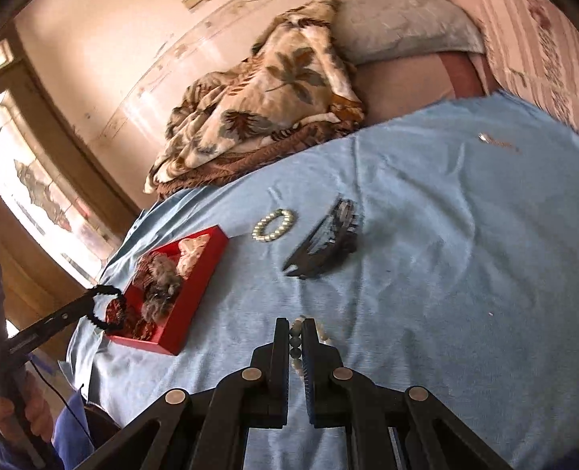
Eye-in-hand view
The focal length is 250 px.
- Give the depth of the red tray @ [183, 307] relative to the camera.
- 31.5 cm
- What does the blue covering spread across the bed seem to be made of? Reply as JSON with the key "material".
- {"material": "fabric"}
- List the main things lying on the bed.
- Red tray with bunched items, pale beaded ring, dark shiny object, patterned blanket, pillows
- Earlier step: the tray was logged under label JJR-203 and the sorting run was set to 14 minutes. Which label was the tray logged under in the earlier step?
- JJR-203
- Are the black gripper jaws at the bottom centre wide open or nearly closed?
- Nearly closed, with a narrow gap
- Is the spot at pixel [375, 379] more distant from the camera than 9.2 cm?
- yes
